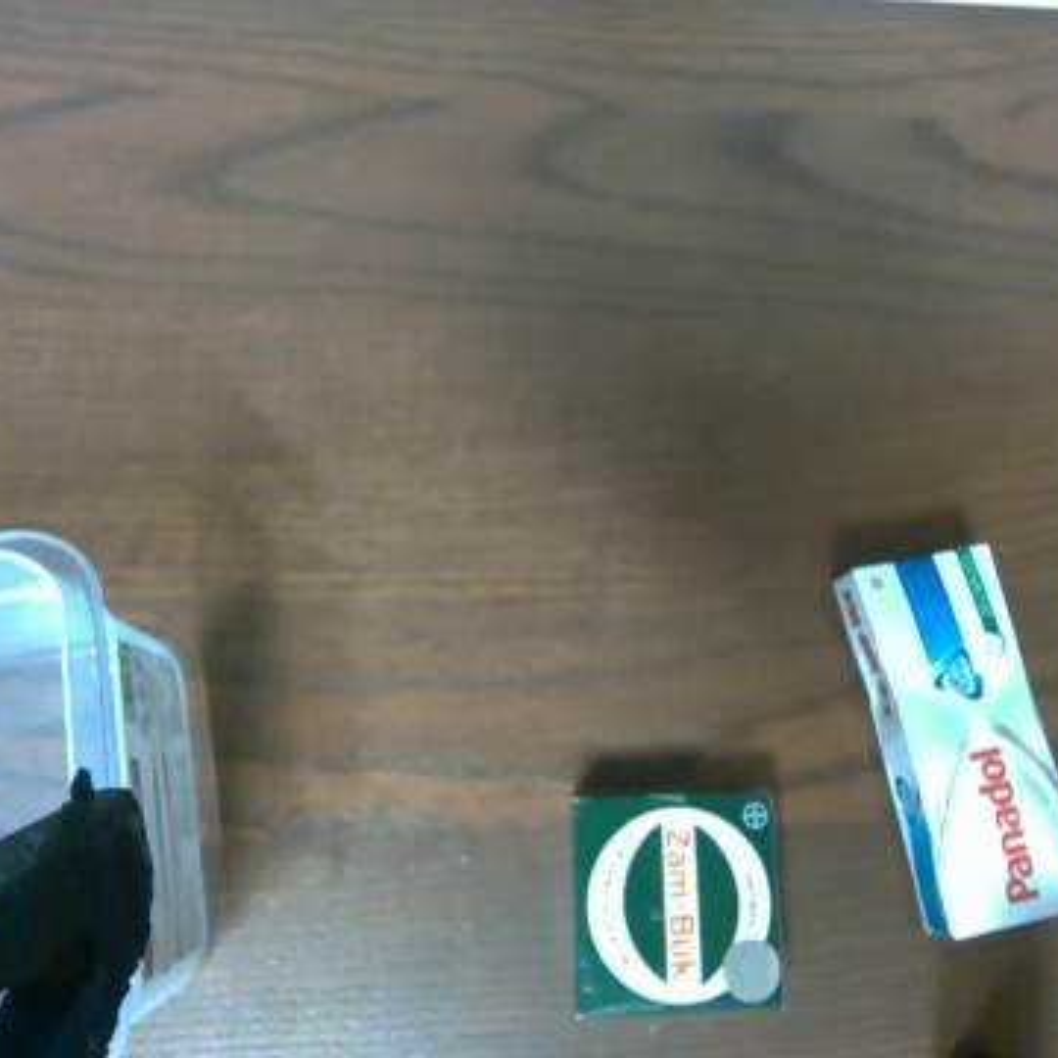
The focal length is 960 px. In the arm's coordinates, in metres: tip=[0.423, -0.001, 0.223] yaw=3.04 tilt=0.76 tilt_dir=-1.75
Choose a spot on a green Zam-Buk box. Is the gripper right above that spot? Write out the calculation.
Green Zam-Buk box: at (674, 850)
Spot straight below the gripper: (566, 856)
Offset right in the image ≈ 0.032 m
Offset up in the image ≈ 0.002 m
Image right, in the arm's axes = (cos(yaw), sin(yaw)) = (cos(3.04), sin(3.04)) = (-0.995, 0.101)
Image up, in the arm's axes = (-sin(yaw), cos(yaw)) = (-0.101, -0.995)
Move = offset right · image right + offset up · image up = 0.032 · (-0.995, 0.101) + 0.002 · (-0.101, -0.995) = (-0.032, 0.001) m
Goal = tip + move = (0.423, -0.001) + (-0.032, 0.001) = (0.391, 0.000) m
Distance to move = √((-0.032)² + 0.001²) = 0.032 m
Lined up (within 0.02 m)? 0.032 ≥ 0.02, so no
